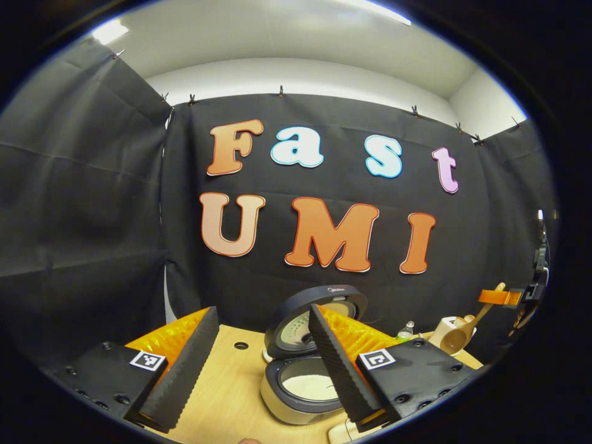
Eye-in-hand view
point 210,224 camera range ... 84.4 cm
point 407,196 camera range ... 78.2 cm
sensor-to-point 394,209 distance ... 78.1 cm
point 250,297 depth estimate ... 81.6 cm
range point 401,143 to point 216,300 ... 127.2 cm
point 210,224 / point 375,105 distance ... 110.6 cm
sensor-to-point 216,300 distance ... 85.3 cm
